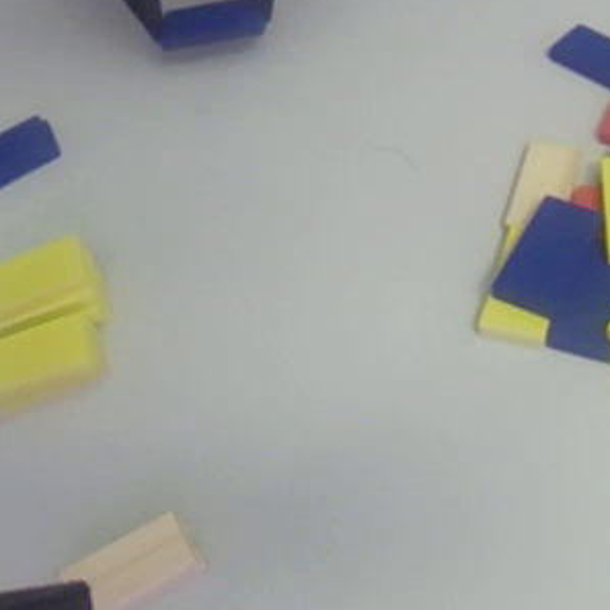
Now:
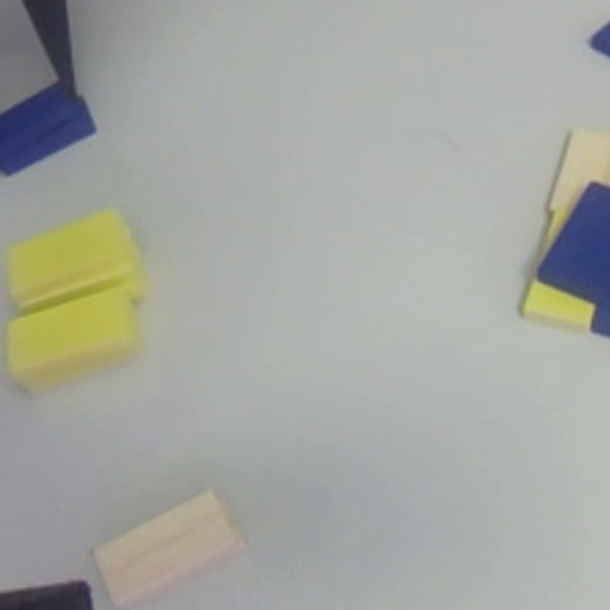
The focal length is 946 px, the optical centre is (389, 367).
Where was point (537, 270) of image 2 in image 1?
[491, 286]
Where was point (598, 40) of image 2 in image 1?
[556, 51]
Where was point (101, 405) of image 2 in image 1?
[67, 428]
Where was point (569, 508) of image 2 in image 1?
[526, 522]
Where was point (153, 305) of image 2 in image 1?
[116, 327]
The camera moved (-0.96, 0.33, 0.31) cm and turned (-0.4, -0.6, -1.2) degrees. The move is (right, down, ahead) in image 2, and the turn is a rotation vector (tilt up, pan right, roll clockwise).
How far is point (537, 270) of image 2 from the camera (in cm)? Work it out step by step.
Same point in image 1: (491, 286)
Lens distortion: small
Without the rotation = (491, 286) rotated by (0.4, 0.6, 1.2) degrees = (503, 282)
Disparity in x = 503 - 537 = -34 px
Pixels from centre = 503 - 389 = 114 px
Depth = (focal length * move right - pixels from centre * move ahead) / disparity = (946 * (-0.96) - 114 * 0.31) / (-34) = (-908.16 - 35.34) / (-34) = -943.5 / (-34) = 27.8 cm
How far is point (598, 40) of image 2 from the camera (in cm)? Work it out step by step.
Same point in image 1: (556, 51)
Lens distortion: too large to triangulate
Estimated depth ≈ 34.7 cm
